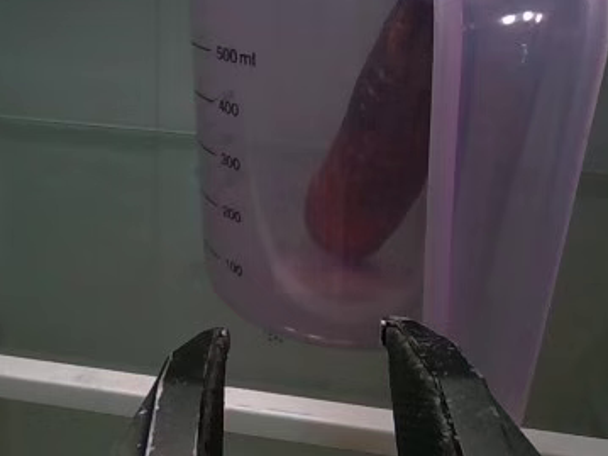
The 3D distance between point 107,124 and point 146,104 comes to twenty-nine millimetres.
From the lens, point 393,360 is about ninety-nine millimetres away.
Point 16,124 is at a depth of four hundred twenty-two millimetres.
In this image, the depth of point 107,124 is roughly four hundred eighteen millimetres.
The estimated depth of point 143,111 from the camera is four hundred thirteen millimetres.
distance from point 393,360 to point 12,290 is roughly four hundred eighteen millimetres
